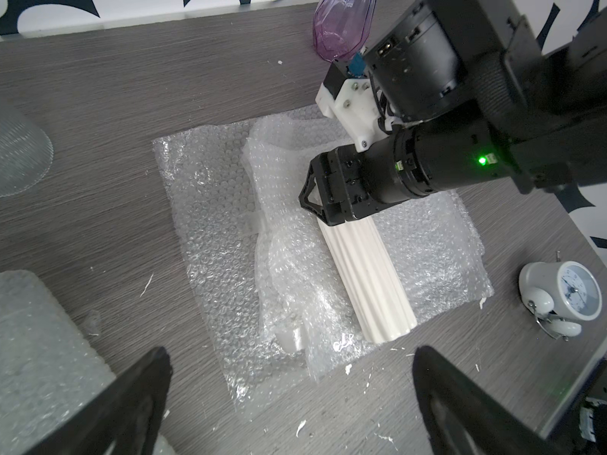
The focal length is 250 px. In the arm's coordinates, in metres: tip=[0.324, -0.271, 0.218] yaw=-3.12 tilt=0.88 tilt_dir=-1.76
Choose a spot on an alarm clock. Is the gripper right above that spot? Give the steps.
Alarm clock: at (562, 295)
Spot straight below the gripper: (242, 339)
Gap right in the picture ≈ 0.420 m
Gap up in the picture ≈ 0.048 m
Picture right, in the arm's axes = (cos(yaw), sin(yaw)) = (cos(-3.12), sin(-3.12)) = (-1.000, -0.022)
Picture up, in the arm's axes = (-sin(yaw), cos(yaw)) = (0.022, -1.000)
Move = gap right × picture right + gap up × picture up = 0.420 × (-1.000, -0.022) + 0.048 × (0.022, -1.000) = (-0.419, -0.057) m
Goal = tip + move = (0.324, -0.271) + (-0.419, -0.057) = (-0.095, -0.328) m
Length of the move = √((-0.419)² + (-0.057)²) = 0.423 m
Lined up (within 0.02 m)? 0.423 ≥ 0.02, so no
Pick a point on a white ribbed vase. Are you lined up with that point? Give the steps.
White ribbed vase: at (370, 276)
Spot straight below the gripper: (242, 339)
Gap right in the picture ≈ 0.126 m
Gap up in the picture ≈ 0.059 m
Picture right, in the arm's axes = (cos(yaw), sin(yaw)) = (cos(-3.12), sin(-3.12)) = (-1.000, -0.022)
Picture up, in the arm's axes = (-sin(yaw), cos(yaw)) = (0.022, -1.000)
Move = gap right × picture right + gap up × picture up = 0.126 × (-1.000, -0.022) + 0.059 × (0.022, -1.000) = (-0.125, -0.062) m
Goal = tip + move = (0.324, -0.271) + (-0.125, -0.062) = (0.199, -0.333) m
Length of the move = √((-0.125)² + (-0.062)²) = 0.140 m
Lined up (within 0.02 m)? 0.140 ≥ 0.02, so no
